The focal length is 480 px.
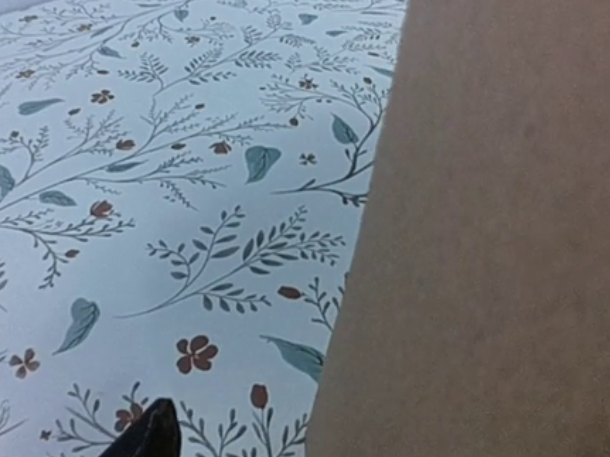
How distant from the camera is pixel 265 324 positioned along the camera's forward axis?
7.49 inches

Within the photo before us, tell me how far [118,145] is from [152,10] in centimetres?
21.7

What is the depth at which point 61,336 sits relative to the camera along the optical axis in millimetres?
173

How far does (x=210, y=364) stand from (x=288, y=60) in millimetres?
254

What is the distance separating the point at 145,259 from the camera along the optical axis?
206 millimetres

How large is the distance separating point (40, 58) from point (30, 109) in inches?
3.16

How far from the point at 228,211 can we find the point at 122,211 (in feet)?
0.172

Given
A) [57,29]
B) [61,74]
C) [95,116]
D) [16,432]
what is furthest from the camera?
[57,29]

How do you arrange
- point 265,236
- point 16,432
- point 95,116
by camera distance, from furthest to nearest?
1. point 95,116
2. point 265,236
3. point 16,432

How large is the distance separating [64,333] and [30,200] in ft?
0.281

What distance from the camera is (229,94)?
30.9 centimetres

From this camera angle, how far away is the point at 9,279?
18.7cm

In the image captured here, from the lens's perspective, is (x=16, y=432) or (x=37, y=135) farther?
(x=37, y=135)

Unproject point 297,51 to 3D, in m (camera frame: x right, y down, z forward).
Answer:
(-0.006, -0.141, 0.367)

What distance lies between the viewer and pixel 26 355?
164 millimetres

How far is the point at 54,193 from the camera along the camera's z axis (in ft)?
0.744

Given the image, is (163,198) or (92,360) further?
(163,198)

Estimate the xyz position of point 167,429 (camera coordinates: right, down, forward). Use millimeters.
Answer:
(-28, 41, 91)

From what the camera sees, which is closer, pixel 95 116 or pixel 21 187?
pixel 21 187

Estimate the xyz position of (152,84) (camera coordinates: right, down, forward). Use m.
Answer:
(-0.106, -0.098, 0.310)

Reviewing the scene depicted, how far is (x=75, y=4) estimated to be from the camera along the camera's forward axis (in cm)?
40.9

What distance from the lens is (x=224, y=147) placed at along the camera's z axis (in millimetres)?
267

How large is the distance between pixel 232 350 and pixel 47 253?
98 mm
